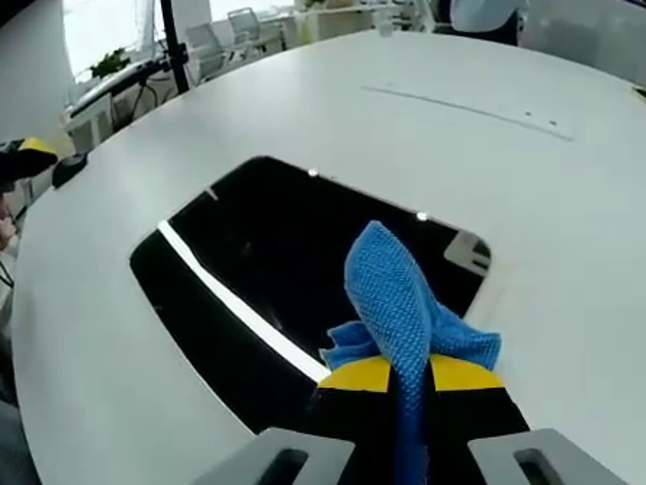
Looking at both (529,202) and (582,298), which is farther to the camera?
(529,202)

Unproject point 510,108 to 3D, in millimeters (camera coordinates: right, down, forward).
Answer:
(228, -170, 304)

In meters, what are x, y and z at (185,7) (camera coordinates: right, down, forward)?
(-2.325, -3.294, 3.227)

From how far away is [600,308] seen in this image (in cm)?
11.7

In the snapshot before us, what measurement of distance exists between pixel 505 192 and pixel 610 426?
0.180 m

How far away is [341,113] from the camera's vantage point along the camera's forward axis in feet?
1.122

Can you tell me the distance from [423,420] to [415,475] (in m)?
0.023

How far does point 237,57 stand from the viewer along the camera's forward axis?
3.234 meters

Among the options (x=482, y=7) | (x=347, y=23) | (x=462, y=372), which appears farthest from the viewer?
(x=347, y=23)

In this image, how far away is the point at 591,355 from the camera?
0.339 feet

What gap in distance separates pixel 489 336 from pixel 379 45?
0.765 m

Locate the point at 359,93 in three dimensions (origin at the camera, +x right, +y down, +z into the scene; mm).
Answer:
(43, -206, 388)

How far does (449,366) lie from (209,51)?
302.4 cm

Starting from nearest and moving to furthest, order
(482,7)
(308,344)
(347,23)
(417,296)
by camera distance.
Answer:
(417,296) < (308,344) < (482,7) < (347,23)

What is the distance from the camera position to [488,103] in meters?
0.317

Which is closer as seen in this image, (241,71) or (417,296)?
(417,296)

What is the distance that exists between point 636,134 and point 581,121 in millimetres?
103

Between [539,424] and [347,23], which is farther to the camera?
[347,23]

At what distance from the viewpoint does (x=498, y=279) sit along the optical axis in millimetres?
151

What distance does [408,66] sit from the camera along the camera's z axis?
1.560 feet

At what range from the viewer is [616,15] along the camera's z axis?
37.9 cm

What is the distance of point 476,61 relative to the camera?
478 millimetres

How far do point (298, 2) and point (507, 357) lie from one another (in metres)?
5.837
